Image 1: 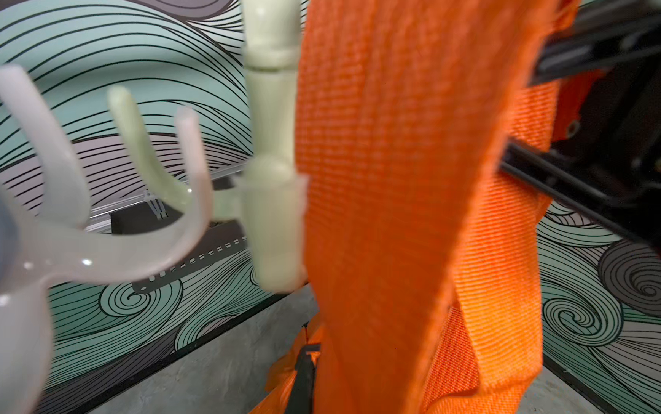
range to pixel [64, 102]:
12.5 inches
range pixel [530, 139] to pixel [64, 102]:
19.2 inches
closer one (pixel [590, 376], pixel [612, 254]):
pixel [612, 254]
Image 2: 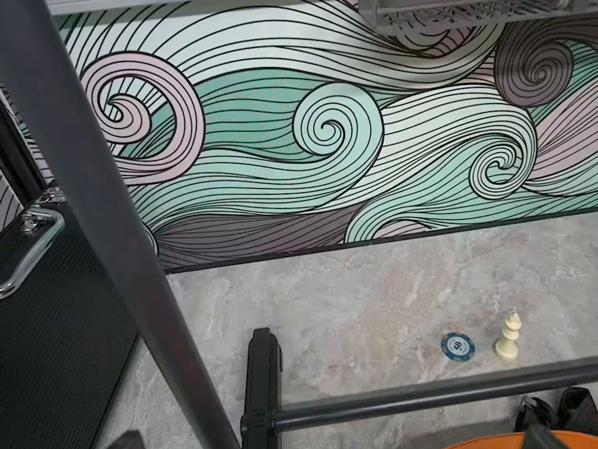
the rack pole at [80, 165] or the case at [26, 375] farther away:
the case
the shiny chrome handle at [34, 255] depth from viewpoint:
14.4 inches
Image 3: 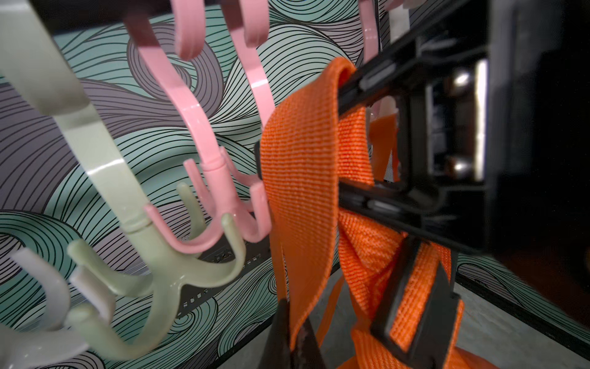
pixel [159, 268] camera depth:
3.7 inches
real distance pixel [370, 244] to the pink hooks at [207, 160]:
3.2 inches
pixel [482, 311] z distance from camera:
21.7 inches
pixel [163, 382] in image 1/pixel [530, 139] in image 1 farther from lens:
pixel [163, 382] in image 1
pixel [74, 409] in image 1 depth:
19.6 inches
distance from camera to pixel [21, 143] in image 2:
22.4 inches
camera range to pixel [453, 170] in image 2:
25.0 inches
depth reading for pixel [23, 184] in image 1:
12.8 inches
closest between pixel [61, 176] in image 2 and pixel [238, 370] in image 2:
pixel [61, 176] in image 2
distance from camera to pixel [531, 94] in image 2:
22.4 inches
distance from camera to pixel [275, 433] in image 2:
16.1 inches
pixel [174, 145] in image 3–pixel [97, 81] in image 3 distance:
6.0 inches
